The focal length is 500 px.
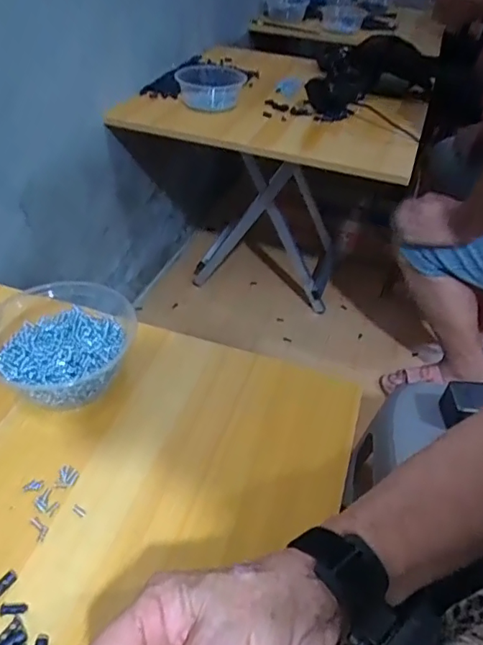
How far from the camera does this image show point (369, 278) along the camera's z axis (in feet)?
5.131

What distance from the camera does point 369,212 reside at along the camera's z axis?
1432mm

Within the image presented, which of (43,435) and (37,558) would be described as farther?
(43,435)

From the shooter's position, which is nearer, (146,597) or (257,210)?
(146,597)

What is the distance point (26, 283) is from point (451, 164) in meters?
0.901

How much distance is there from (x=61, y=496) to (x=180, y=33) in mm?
1262

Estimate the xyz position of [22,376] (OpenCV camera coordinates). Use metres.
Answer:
(-0.190, 0.047, 0.433)

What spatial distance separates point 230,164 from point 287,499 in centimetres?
98.5

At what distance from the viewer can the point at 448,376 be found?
115.0cm

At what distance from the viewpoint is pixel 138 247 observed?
131.1 centimetres

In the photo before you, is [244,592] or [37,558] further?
[37,558]

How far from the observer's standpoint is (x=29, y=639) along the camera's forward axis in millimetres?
320

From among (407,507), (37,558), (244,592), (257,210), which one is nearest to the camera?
(244,592)

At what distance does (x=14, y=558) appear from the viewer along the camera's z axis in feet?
1.171

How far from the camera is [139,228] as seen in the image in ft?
4.239

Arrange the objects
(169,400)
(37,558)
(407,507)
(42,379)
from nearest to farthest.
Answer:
(407,507) → (37,558) → (42,379) → (169,400)

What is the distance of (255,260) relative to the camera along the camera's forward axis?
4.991 ft

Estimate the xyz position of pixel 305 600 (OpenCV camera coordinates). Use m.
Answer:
(0.034, 0.147, 0.264)

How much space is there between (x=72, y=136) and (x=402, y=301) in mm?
922

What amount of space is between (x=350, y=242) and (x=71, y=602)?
52.74 inches

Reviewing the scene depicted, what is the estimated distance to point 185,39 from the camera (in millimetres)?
1299

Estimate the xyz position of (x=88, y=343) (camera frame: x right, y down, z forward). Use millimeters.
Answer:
(-142, 20, 464)

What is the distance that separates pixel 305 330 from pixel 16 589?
42.28 inches
